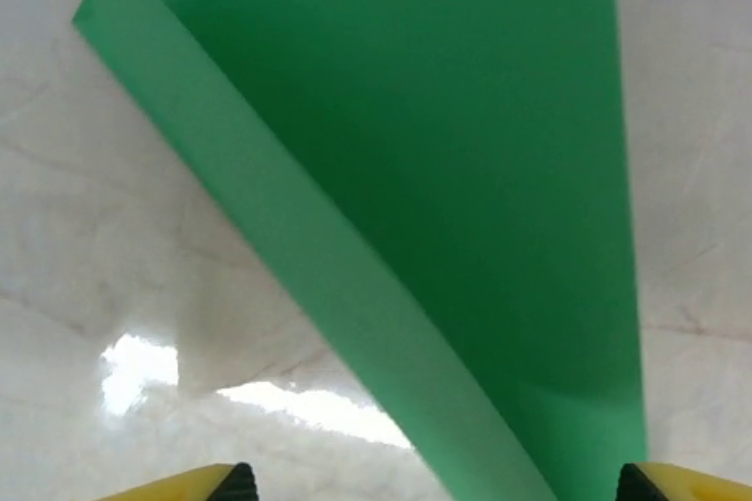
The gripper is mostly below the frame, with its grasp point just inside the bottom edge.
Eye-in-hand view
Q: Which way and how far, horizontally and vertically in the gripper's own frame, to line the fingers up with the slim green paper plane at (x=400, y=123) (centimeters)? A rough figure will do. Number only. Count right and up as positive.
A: (-1, 5)
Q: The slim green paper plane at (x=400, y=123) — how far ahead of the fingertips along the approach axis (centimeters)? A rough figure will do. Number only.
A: 4
